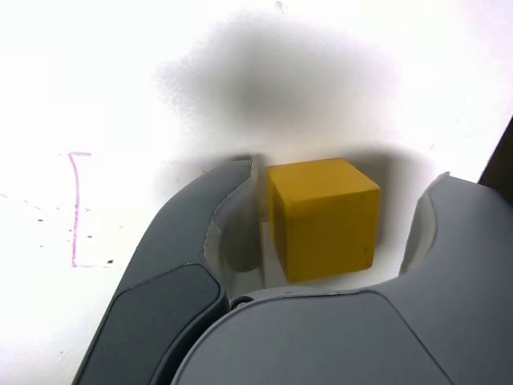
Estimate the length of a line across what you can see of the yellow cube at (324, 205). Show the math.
Real size ≈ 5.2 cm
Endpoints: (319, 160), (333, 276)
Size in the image = √((333 − 319)² + (276 − 160)²) = 117 px
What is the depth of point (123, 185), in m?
0.145
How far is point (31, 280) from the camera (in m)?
0.158
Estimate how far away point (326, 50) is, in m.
0.133
